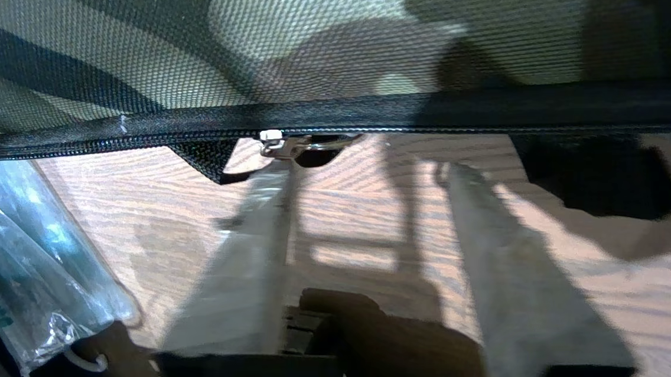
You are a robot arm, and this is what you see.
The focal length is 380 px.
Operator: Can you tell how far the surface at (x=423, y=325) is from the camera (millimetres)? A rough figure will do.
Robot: About 352 mm.
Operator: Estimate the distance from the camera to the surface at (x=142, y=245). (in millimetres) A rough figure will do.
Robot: About 446 mm.
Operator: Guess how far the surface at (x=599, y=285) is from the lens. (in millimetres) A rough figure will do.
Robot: About 272 mm.
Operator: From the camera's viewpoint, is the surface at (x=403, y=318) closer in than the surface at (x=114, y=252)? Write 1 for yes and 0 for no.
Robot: 1
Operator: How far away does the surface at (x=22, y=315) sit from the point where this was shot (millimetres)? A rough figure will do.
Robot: About 466 mm.
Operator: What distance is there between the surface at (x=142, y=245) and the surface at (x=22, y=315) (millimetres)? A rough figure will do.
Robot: About 183 mm.
